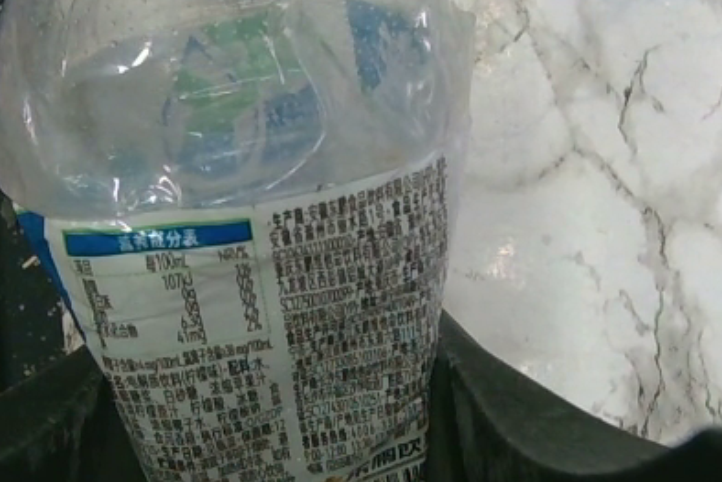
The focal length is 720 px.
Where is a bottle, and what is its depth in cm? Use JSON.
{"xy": [220, 129], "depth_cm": 7.8}
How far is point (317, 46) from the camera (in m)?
0.079
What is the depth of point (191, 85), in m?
0.078
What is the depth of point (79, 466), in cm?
6.6
